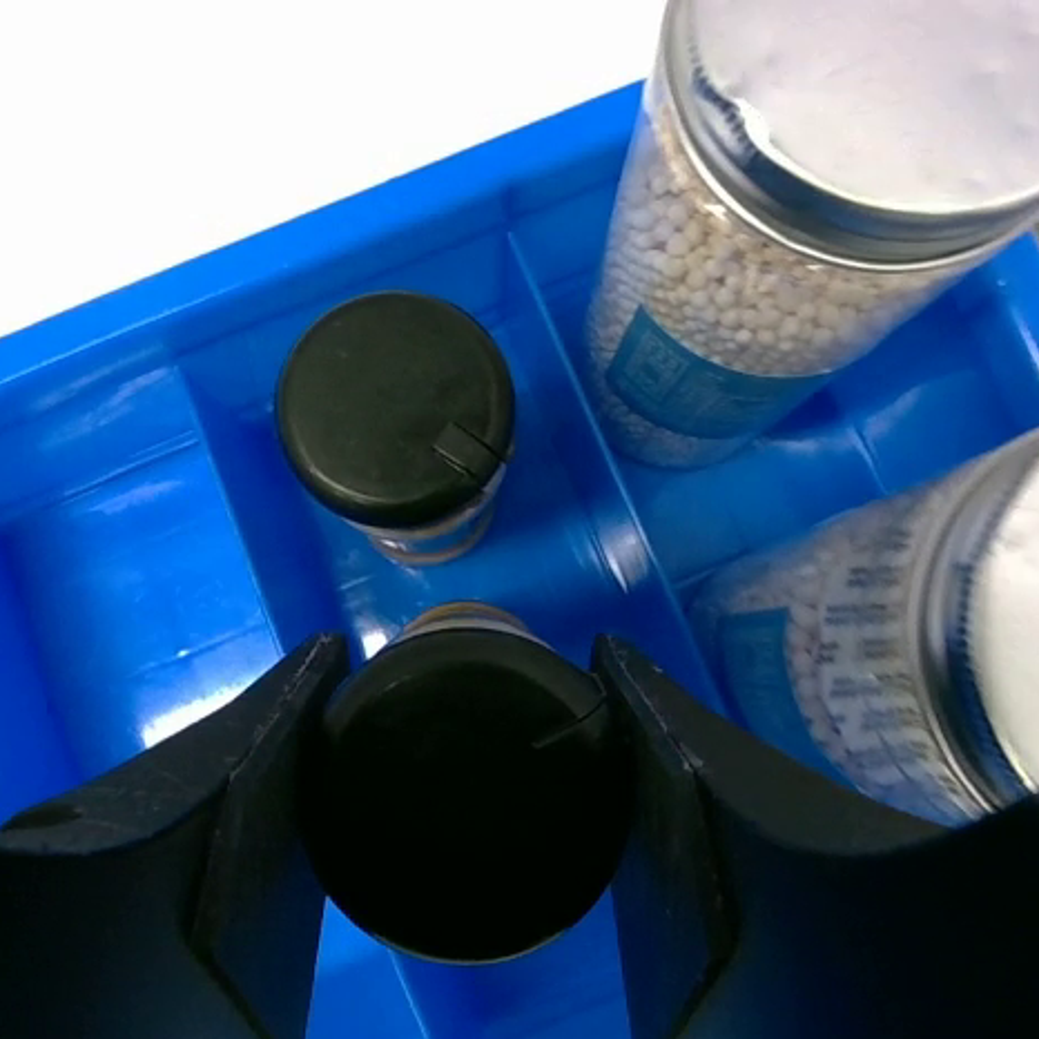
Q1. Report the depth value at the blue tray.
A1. That's 20.2 centimeters.

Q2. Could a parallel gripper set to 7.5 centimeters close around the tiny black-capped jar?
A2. yes

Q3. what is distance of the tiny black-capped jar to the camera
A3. 10.2 centimeters, roughly.

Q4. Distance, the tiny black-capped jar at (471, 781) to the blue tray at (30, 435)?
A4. approx 15.1 centimeters

